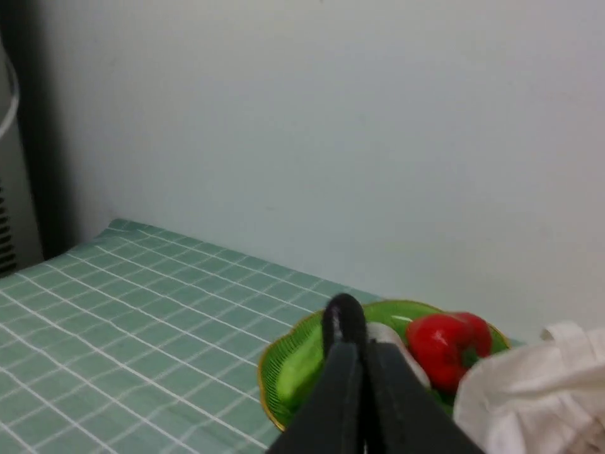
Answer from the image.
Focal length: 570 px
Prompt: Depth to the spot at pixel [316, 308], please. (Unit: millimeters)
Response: 595

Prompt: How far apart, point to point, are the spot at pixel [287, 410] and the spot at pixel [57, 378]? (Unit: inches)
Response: 7.8

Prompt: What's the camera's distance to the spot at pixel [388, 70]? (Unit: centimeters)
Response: 54.8

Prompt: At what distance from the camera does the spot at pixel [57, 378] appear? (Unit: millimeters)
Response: 480

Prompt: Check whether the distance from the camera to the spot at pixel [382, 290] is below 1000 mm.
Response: Yes.

